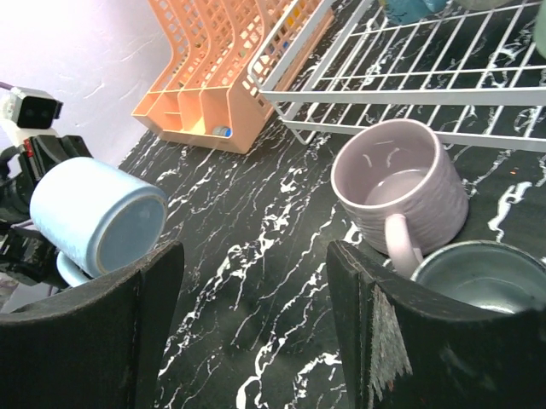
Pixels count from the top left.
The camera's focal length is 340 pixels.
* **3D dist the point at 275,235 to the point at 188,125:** 0.340 m.
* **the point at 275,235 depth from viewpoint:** 0.421 m.
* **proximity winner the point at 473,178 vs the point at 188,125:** The point at 473,178.
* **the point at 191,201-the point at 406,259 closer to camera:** The point at 406,259.
